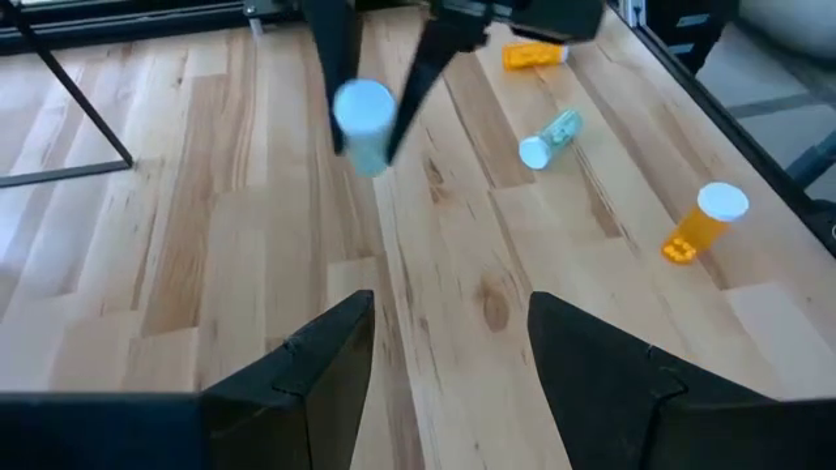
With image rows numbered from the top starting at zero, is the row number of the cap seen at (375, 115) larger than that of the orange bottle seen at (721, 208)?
No
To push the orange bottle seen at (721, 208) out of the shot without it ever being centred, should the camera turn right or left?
Left
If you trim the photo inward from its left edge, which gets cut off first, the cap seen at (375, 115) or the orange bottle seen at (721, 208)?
The cap
